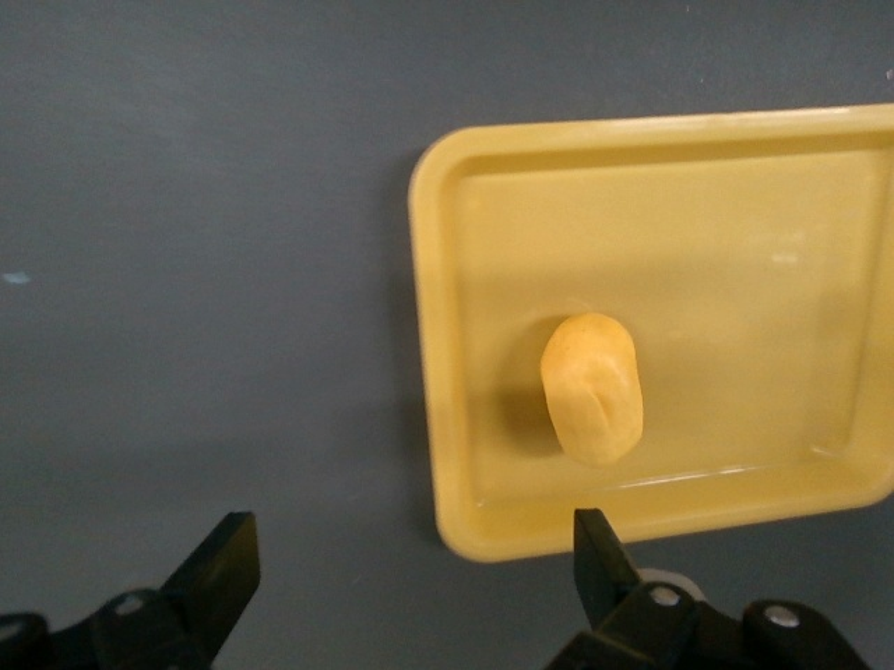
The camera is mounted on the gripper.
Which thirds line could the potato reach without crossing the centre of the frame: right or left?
right

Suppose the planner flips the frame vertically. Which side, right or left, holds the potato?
right

